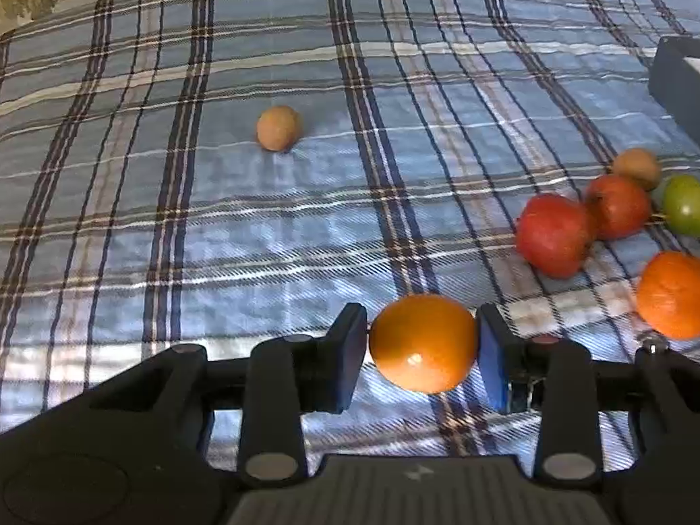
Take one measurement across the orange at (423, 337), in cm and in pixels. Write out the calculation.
Physical size ≈ 2.7 cm
Edges: (414, 391), (432, 294)
Size in the image = sqrt((432 - 414)^2 + (391 - 294)^2) = 99 px
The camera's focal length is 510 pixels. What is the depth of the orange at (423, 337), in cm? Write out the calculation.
Distance = focal length * physical size / size in the image = 510 * 2.7 / 99 = 13.9 cm
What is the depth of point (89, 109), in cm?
27.9
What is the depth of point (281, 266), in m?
0.203
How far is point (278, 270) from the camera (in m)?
0.202
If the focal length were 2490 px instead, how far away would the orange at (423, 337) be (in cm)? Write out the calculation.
Distance = focal length * physical size / size in the image = 2490 * 2.7 / 99 = 67.9 cm
